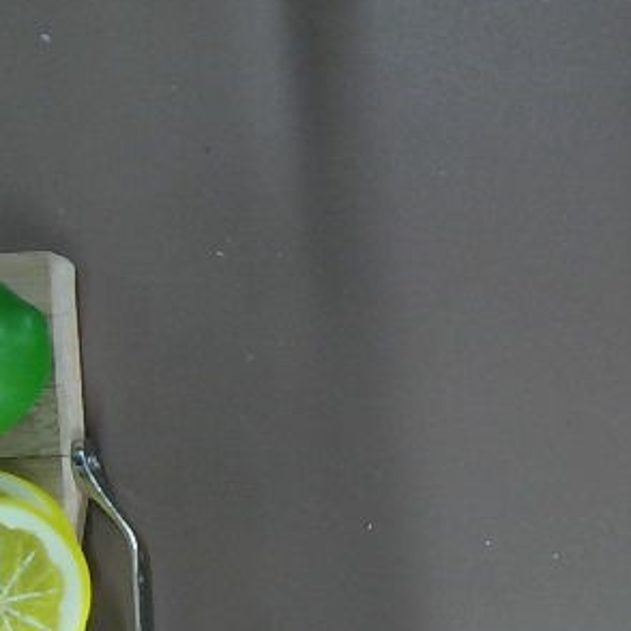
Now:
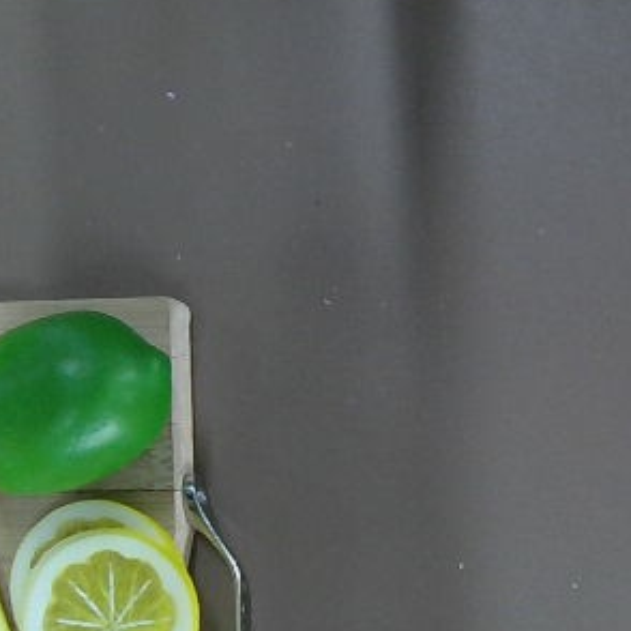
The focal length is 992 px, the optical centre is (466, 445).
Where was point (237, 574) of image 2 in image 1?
[133, 542]
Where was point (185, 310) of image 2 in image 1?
[69, 265]
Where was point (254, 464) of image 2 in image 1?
[149, 427]
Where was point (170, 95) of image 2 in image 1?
[45, 37]
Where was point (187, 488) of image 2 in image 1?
[76, 453]
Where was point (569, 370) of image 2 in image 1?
[476, 318]
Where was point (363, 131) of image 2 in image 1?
[252, 71]
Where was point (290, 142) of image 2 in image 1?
[175, 84]
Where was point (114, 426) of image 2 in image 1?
out of view
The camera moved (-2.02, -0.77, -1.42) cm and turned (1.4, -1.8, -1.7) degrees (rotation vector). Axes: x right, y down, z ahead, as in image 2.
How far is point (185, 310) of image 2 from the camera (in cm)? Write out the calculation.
Match in image 1: (69, 265)
Lens distortion: small
Corrected for the turn = (69, 265) rotated by (-1.4, 1.8, 1.7) degrees = (111, 281)
Disparity in x = 111 - 185 = -74 px
Pixels from centre = 111 - 466 = -355 px
Depth = (focal length · move right - pixels from centre · move ahead) / disparity = (992 · (-2.02) - (-355) · (-1.42)) / (-74) = (-2003.84 - 504.1) / (-74) = -2507.94 / (-74) = 33.9 cm
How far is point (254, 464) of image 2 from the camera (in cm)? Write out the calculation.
Match in image 1: (149, 427)
Lens distortion: small
Corrected for the turn = (149, 427) rotated by (-1.4, 1.8, 1.7) degrees = (183, 442)
Disparity in x = 183 - 254 = -71 px
Pixels from centre = 183 - 466 = -283 px
Depth = (focal length · move right - pixels from centre · move ahead) / disparity = (992 · (-2.02) - (-283) · (-1.42)) / (-71) = (-2003.84 - 401.86) / (-71) = -2405.7 / (-71) = 33.9 cm
